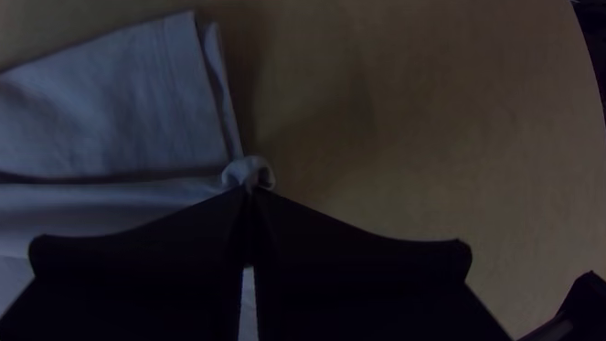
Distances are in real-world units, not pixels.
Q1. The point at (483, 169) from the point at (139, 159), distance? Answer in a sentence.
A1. Going straight from the point at (483, 169) to the point at (139, 159) covers 16.0 centimetres.

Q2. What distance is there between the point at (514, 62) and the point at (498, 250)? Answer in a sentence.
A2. The actual distance between the point at (514, 62) and the point at (498, 250) is close to 10.8 centimetres.

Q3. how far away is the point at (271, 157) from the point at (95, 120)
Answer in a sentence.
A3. From the point at (95, 120) to the point at (271, 157) it is 7.4 centimetres.

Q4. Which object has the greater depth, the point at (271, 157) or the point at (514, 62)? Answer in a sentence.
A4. In this photo, of the point at (271, 157) and the point at (514, 62), the more distant one is the point at (514, 62).

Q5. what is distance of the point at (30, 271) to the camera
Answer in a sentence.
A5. The z-distance from the camera to the point at (30, 271) is 10.3 centimetres.

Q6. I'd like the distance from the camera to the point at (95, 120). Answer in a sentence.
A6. From the viewpoint of this photo, the point at (95, 120) is 10.4 centimetres away.

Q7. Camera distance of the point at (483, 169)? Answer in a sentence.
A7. The camera's distance to the point at (483, 169) comes out to 14.5 centimetres.

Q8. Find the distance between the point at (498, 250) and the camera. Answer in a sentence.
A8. The z-distance from the camera to the point at (498, 250) is 14.7 centimetres.

